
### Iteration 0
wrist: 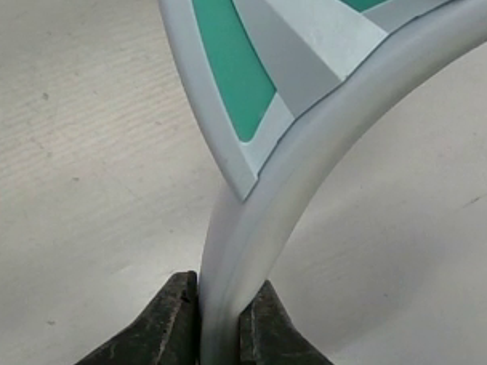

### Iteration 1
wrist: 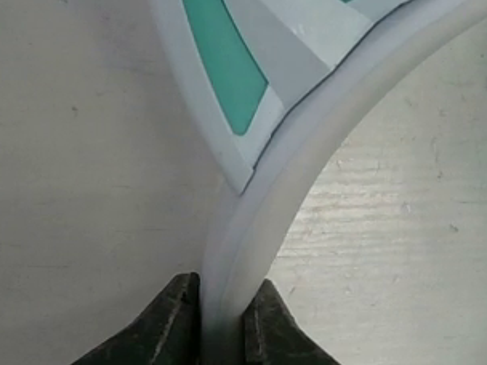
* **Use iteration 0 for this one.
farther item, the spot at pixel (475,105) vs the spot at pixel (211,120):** The spot at pixel (475,105)
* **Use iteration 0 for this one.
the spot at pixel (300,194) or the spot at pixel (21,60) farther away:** The spot at pixel (21,60)
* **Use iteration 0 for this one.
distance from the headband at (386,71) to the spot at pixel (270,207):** 3.0 centimetres
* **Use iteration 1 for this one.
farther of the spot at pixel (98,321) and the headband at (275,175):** The spot at pixel (98,321)
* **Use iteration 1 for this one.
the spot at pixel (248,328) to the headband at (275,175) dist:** 2.7 centimetres
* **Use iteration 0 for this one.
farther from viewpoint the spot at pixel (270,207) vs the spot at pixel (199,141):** The spot at pixel (199,141)
